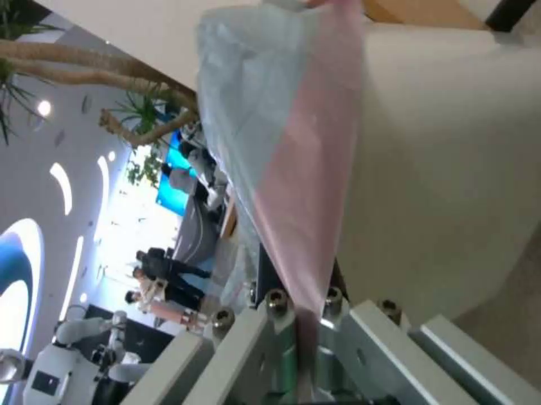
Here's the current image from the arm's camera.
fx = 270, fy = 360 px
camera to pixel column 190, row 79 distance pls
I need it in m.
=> Around 0.75 m.
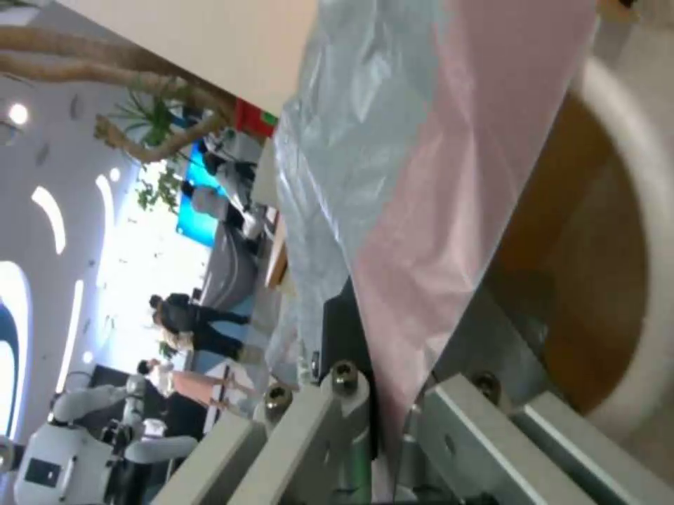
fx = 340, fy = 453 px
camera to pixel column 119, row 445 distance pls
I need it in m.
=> Around 1.60 m.
